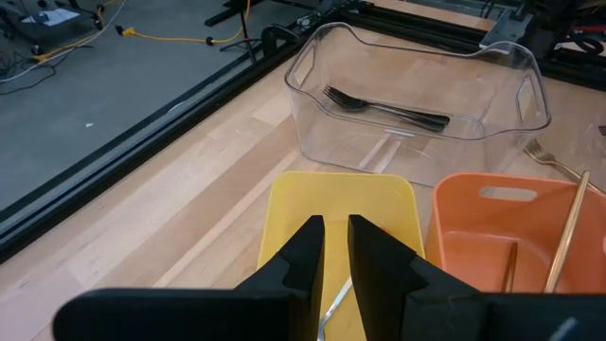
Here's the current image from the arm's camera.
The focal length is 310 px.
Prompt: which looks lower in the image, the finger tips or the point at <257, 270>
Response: the point at <257, 270>

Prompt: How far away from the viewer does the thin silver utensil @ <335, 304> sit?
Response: 10.8 in

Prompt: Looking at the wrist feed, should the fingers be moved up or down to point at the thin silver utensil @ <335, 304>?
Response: down

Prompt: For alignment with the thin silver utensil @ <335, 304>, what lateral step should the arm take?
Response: 0.6 in to the right

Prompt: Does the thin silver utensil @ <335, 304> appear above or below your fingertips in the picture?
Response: below

